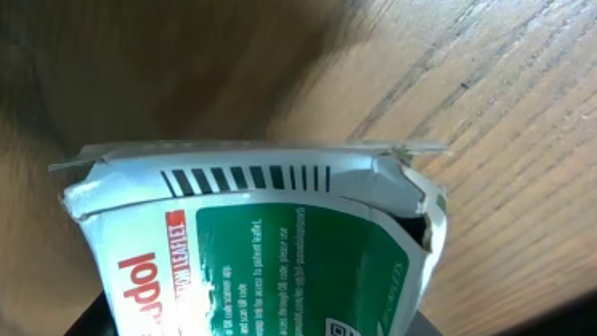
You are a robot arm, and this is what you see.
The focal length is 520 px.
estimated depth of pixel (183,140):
101 mm
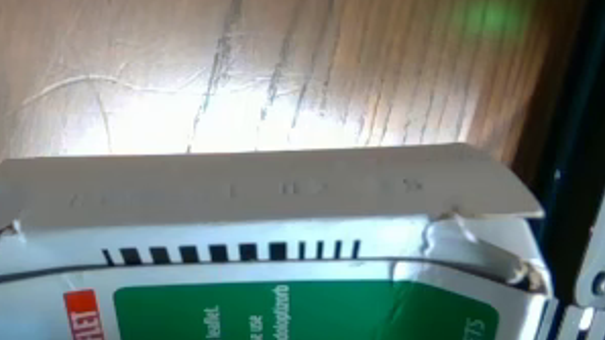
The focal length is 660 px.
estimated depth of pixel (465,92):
225 mm
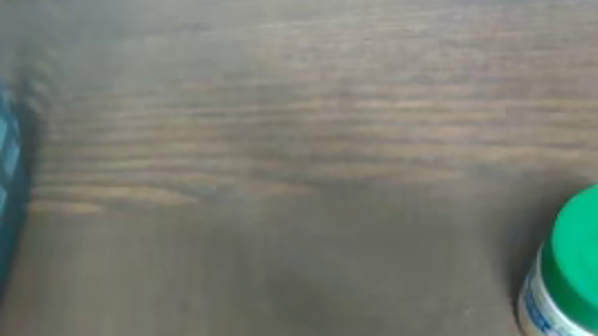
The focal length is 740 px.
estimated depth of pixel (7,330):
409 mm
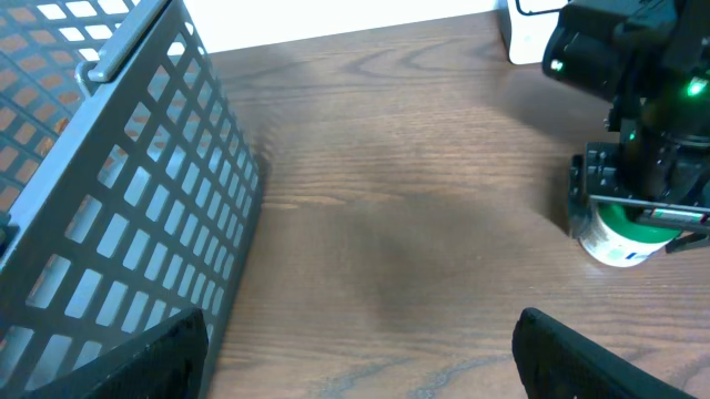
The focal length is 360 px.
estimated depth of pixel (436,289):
380 mm
